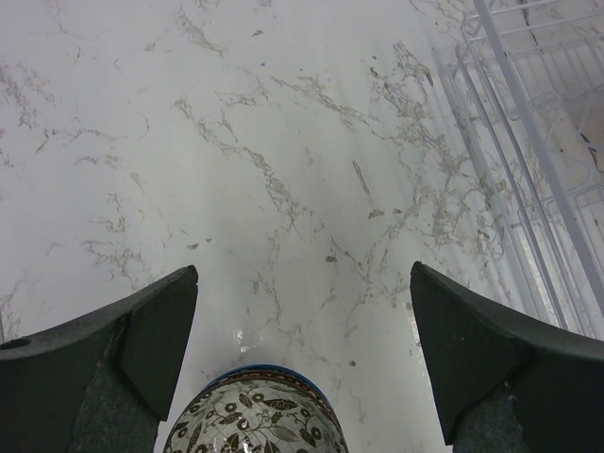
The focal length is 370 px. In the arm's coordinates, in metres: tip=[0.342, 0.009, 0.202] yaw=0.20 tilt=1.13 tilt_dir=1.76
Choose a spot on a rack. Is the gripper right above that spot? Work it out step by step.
Rack: pixel (545, 123)
Where the gripper would land: (300, 300)
Offset right in the image ~ 0.259 m
Offset up in the image ~ 0.183 m
Image right, in the arm's axes = (cos(yaw), sin(yaw)) = (cos(0.20), sin(0.20)) = (0.980, 0.199)
Image up, in the arm's axes = (-sin(yaw), cos(yaw)) = (-0.199, 0.980)
Move = offset right * image right + offset up * image up = 0.259 * (0.980, 0.199) + 0.183 * (-0.199, 0.980) = (0.217, 0.231) m
Goal = tip + move = (0.342, 0.009) + (0.217, 0.231) = (0.559, 0.240) m
Length of the move = sqrt(0.217**2 + 0.231**2) = 0.317 m
Lined up (within 0.02 m)? 0.317 >= 0.02, so no
